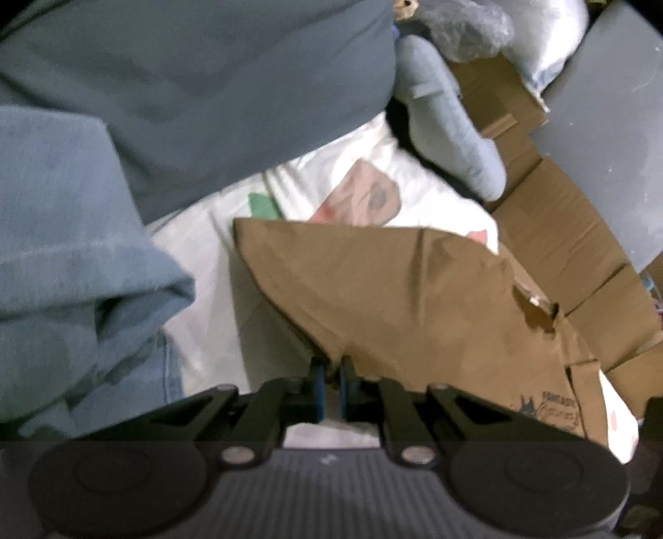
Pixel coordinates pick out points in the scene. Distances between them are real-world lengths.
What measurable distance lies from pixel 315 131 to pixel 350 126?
0.057 meters

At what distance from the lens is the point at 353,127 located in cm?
32.8

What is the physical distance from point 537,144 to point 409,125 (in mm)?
331

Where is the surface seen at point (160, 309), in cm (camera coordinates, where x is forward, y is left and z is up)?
(14.3, 8.9, -1.2)

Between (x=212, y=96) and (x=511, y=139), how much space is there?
1.878 ft

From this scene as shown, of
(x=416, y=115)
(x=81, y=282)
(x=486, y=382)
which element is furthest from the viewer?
(x=416, y=115)

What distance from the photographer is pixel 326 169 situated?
31.6cm

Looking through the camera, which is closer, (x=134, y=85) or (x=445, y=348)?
(x=134, y=85)

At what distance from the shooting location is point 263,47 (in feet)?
0.600

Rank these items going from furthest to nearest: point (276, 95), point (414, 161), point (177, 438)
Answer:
point (414, 161)
point (276, 95)
point (177, 438)

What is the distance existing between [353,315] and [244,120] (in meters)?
0.194

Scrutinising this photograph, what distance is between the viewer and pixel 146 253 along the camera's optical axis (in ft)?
0.409

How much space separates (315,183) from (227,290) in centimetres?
15.6

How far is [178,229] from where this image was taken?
0.802ft

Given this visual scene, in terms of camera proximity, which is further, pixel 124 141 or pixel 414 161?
pixel 414 161

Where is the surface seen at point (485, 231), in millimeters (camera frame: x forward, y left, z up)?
(395, -229, 82)

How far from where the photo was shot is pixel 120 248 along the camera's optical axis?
0.110m

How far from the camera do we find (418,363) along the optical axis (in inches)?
10.13

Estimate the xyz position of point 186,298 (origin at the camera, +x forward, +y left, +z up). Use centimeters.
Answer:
(15.4, 7.8, -0.6)

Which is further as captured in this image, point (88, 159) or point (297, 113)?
point (297, 113)

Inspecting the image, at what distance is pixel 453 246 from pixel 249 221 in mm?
234

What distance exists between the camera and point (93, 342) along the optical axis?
0.107 metres

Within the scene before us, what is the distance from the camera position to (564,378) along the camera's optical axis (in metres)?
0.371
